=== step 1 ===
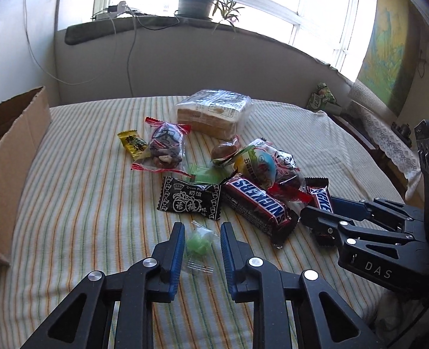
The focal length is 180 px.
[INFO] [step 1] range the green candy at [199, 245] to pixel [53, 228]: 118 millimetres.
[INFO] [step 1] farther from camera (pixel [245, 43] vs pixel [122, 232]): Pixel [245, 43].
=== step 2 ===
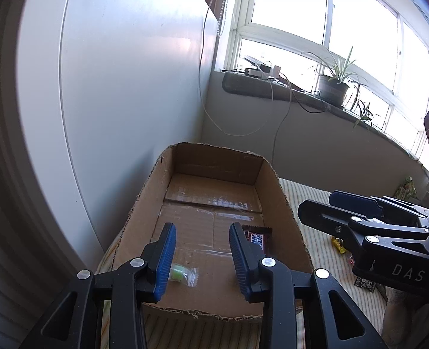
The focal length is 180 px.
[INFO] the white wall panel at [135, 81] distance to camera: 184 millimetres.
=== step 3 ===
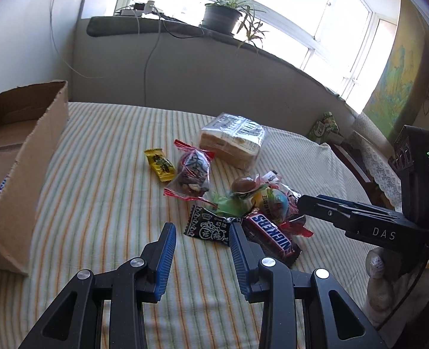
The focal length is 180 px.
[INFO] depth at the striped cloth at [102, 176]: 166 millimetres.
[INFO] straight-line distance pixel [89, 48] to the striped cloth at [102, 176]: 575 millimetres.
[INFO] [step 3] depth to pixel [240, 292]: 127 millimetres.
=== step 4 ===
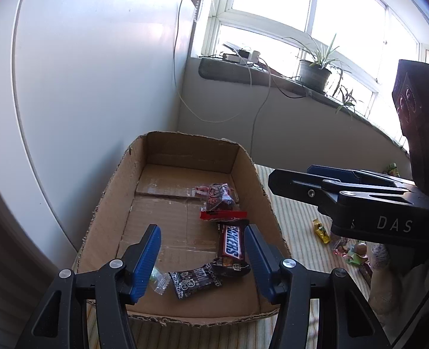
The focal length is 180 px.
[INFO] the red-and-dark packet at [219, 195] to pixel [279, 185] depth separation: 96 millimetres.
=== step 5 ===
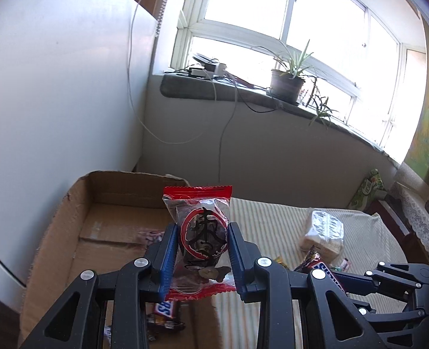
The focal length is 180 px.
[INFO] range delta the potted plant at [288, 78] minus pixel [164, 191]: 453 millimetres.
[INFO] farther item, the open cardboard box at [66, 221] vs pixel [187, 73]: Pixel [187, 73].
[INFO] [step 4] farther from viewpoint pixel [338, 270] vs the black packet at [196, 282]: The black packet at [196, 282].
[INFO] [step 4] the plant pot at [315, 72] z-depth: 565 millimetres.
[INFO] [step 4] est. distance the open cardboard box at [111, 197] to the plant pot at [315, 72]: 776 millimetres.
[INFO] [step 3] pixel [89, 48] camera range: 399 millimetres.
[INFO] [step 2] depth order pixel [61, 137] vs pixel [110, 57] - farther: Pixel [110, 57].
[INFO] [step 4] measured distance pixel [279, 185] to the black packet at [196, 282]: 115 millimetres.
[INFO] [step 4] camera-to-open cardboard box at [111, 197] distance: 165 millimetres.
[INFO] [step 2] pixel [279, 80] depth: 635 millimetres.
